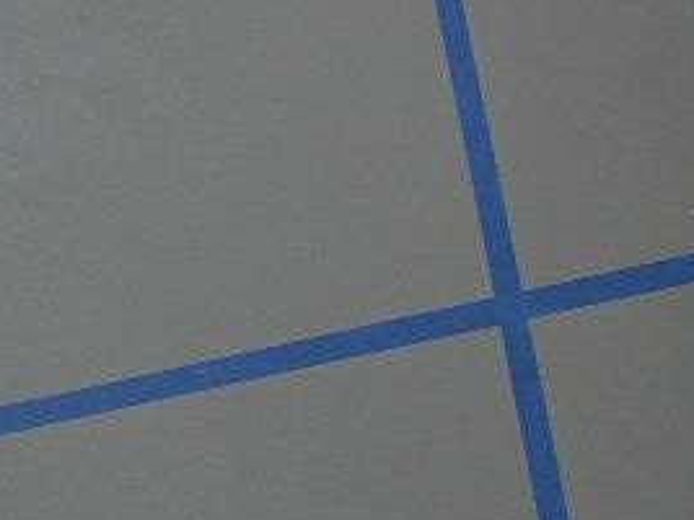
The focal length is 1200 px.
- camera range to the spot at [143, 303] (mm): 463
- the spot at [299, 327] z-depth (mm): 446
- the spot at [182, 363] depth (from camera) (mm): 455
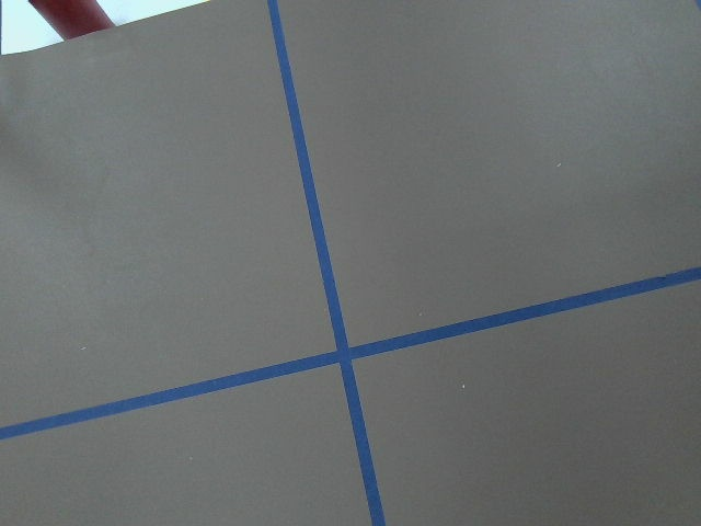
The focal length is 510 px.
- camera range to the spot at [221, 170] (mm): 492
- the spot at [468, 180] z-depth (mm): 459
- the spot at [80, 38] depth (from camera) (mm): 557
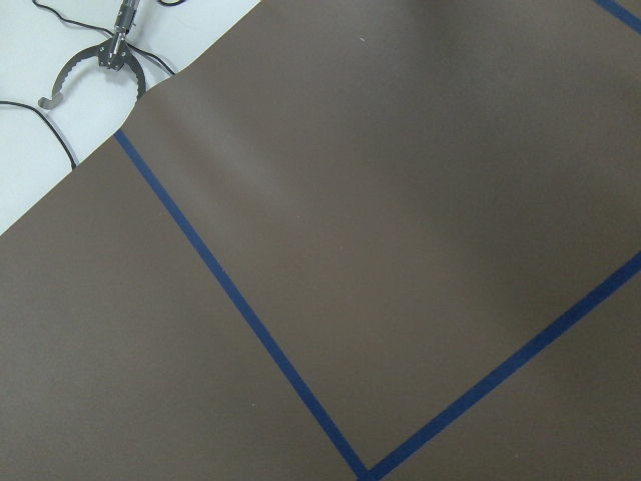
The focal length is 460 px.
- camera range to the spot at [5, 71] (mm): 677
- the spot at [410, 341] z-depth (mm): 367
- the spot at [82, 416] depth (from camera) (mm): 423
